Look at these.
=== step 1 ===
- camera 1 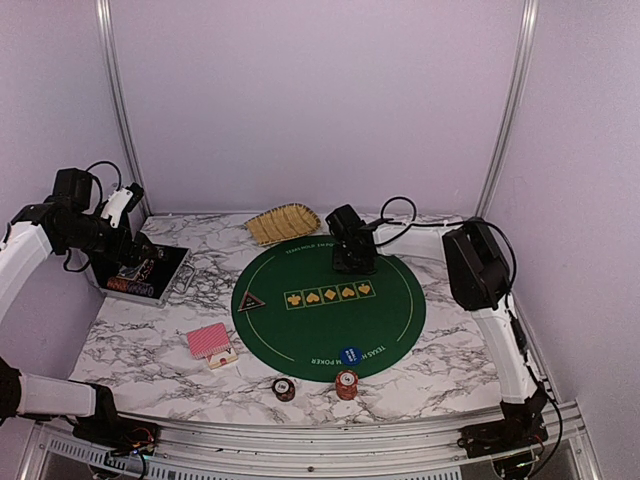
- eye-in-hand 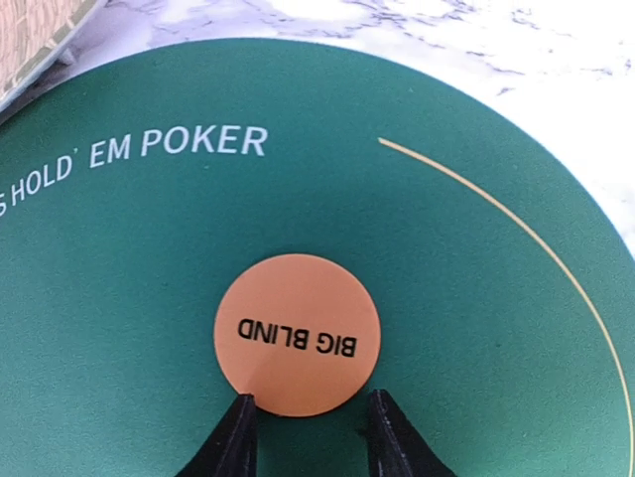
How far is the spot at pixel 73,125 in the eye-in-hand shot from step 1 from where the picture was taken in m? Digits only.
0.116
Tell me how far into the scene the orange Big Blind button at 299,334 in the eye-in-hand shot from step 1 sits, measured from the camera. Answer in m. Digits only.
0.097
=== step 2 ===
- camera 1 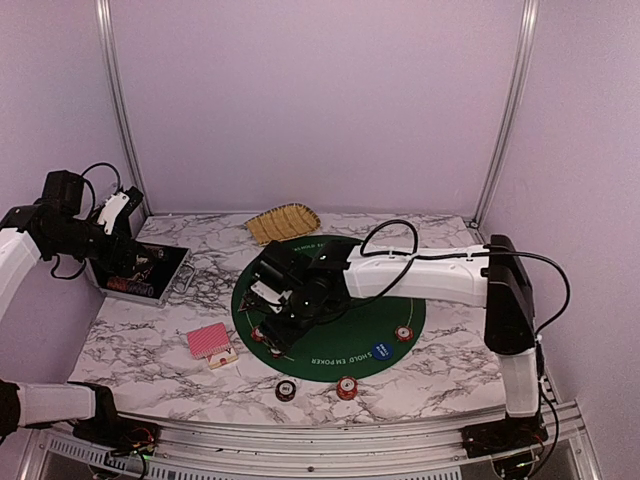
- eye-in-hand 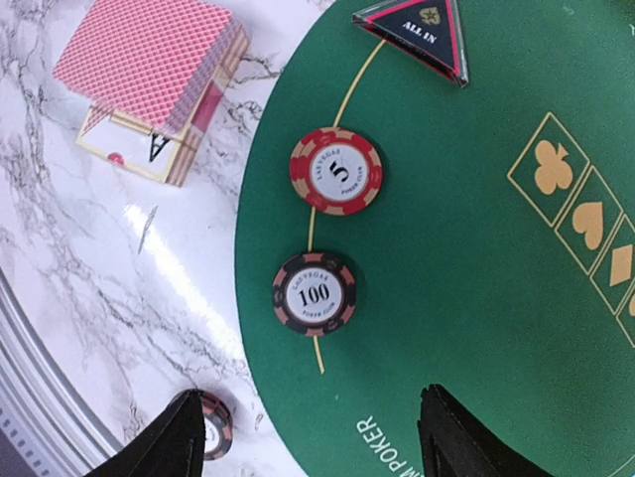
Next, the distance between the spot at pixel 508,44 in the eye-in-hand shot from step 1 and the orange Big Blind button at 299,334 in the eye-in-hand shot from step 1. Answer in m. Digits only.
0.155
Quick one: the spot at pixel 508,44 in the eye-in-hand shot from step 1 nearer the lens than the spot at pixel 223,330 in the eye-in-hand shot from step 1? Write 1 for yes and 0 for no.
0
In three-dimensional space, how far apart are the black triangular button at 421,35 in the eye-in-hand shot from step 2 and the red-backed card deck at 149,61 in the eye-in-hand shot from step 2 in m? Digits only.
0.139
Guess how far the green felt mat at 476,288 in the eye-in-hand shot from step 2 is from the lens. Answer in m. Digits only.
0.166
